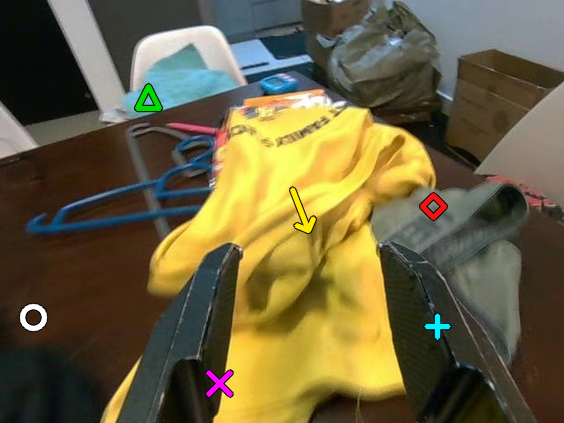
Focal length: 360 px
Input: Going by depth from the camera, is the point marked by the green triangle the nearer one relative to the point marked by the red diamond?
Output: No
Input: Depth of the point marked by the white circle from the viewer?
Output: Somewhere near 342 mm.
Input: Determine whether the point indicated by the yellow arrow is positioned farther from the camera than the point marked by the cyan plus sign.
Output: Yes
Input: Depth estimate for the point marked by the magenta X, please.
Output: I'd estimate 80 mm.
